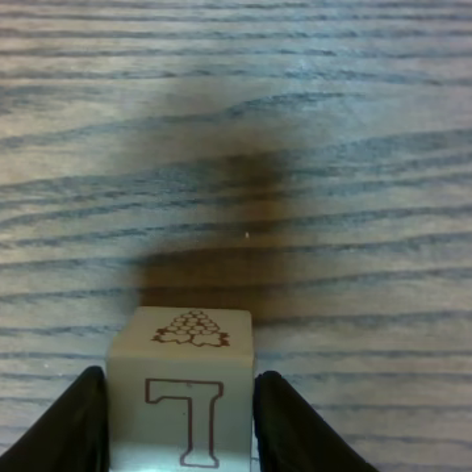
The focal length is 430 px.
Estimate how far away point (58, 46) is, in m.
0.109
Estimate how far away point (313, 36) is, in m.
0.102
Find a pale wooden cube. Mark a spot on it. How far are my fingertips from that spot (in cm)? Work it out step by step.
Where the fingertips would meet: at (192, 391), depth ≈ 9.5 cm
Pale wooden cube: at (180, 356), depth ≈ 8.5 cm
Forward = object depth - fingertip depth = 8.5 - 9.5 = -1.0 cm
Right of the fingertips ≈ -0.2 cm
Down from the fingertips ≈ -1.0 cm
Distance = sqrt(forward^2 + right^2 + down^2) = sqrt((-1.0)^2 + (-0.2)^2 + (-1.0)^2) = 1.4 cm
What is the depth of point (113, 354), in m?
0.087
